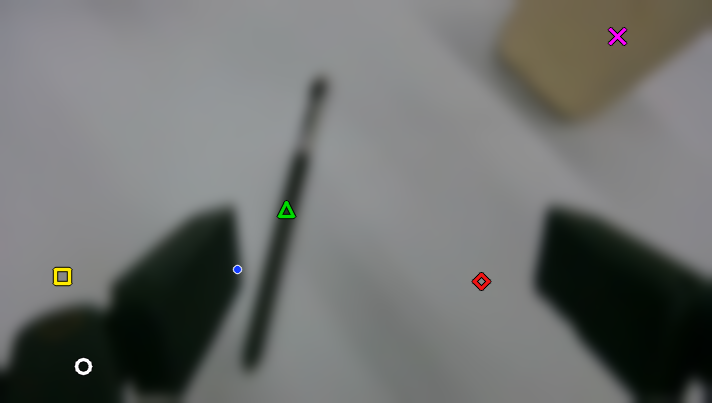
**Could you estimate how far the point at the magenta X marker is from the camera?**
Its depth is about 17.5 cm.

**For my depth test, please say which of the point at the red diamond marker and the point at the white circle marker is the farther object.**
The more distant is the point at the red diamond marker.

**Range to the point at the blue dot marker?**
I'd estimate 9.4 cm.

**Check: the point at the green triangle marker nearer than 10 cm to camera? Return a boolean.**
false

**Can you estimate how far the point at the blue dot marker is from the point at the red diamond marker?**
approx 12.9 cm

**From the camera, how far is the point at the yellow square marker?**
Maybe 15.1 cm.

